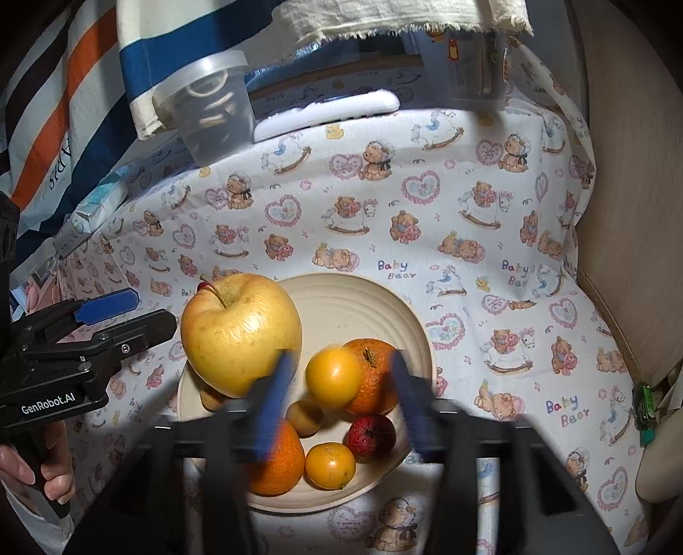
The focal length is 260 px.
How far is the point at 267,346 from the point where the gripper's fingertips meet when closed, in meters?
0.05

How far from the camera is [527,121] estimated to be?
6.16 inches

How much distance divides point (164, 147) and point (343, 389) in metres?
0.46

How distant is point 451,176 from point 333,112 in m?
0.12

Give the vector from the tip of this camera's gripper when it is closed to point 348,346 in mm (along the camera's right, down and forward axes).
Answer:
(3, -1, 28)

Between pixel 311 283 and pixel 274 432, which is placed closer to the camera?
pixel 274 432

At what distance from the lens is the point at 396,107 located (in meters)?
0.18

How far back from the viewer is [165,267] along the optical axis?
0.969 feet

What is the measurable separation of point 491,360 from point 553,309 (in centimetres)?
8.1

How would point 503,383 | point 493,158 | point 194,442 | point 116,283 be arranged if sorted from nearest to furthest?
point 194,442, point 503,383, point 493,158, point 116,283

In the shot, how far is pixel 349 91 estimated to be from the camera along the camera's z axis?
267mm

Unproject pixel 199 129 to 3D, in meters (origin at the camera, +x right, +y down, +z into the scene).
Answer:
(-0.137, -0.153, 0.192)

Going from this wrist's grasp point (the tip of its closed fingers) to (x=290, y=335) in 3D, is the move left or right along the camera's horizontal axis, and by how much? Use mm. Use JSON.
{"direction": "left", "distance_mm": 33}

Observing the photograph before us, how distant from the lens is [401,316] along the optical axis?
0.19 metres

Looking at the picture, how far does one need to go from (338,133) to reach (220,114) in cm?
11.7

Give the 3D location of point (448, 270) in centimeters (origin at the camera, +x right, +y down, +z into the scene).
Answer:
(10.3, -1.7, 24.0)

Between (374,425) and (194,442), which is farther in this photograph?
(374,425)

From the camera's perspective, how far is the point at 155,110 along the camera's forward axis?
6.52 inches

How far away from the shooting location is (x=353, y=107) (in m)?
0.18

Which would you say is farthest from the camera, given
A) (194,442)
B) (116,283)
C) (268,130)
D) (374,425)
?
(116,283)

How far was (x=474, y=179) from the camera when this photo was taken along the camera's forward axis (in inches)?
7.99

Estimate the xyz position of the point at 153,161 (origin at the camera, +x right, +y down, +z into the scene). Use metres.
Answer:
(-0.324, -0.217, 0.323)

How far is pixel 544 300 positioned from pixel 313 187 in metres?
0.24

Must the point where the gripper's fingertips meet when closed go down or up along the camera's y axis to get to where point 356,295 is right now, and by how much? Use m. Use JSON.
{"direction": "up", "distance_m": 0.030}

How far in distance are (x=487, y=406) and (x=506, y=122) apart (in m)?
0.23

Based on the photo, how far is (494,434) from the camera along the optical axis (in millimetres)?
61
